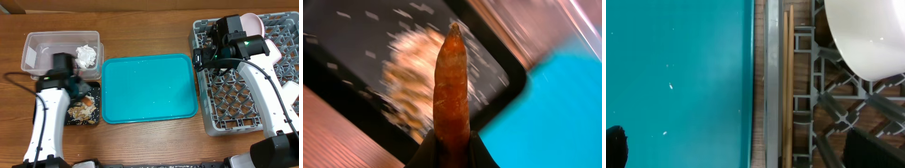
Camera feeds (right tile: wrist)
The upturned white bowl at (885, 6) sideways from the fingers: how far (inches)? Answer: 3.9 inches right.
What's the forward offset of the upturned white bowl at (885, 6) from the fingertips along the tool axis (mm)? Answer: 79 millimeters.
